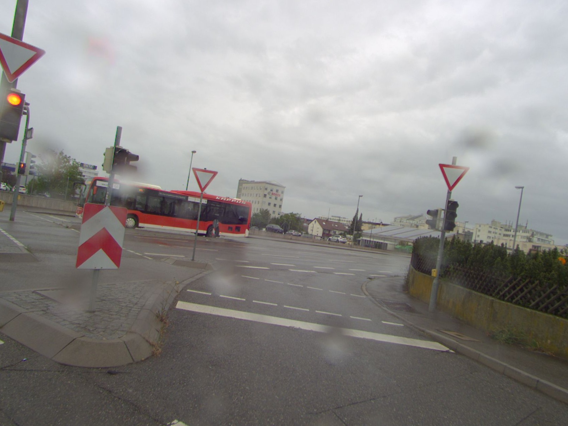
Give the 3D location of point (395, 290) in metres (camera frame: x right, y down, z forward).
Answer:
(4.44, 2.98, 13.84)

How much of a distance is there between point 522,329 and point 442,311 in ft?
10.1

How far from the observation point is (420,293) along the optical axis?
38.8 ft

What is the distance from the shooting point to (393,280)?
1778cm

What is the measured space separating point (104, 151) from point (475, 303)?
378 inches

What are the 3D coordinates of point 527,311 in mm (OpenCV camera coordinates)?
(4972, 1945, 7016)

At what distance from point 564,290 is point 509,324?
123 cm

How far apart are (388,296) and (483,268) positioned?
3.72 m

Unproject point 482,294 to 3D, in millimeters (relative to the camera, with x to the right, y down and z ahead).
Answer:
(4876, 1921, 8482)

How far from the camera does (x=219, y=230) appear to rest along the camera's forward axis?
26987 millimetres

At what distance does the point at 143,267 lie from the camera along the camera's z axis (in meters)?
9.34

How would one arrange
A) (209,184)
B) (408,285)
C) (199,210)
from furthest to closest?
(199,210)
(408,285)
(209,184)

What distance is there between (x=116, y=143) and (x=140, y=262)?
3.51 meters

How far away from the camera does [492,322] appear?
7709 mm

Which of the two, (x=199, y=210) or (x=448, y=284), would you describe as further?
(x=199, y=210)

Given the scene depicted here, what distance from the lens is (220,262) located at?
44.4 ft

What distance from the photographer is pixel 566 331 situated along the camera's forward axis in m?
6.27

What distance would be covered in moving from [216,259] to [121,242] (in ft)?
33.6

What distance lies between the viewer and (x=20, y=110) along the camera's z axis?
6.27 metres

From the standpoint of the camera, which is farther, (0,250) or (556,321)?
(0,250)

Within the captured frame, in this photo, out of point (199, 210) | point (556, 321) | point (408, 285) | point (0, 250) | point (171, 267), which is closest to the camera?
point (556, 321)

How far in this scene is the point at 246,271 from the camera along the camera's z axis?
40.3ft
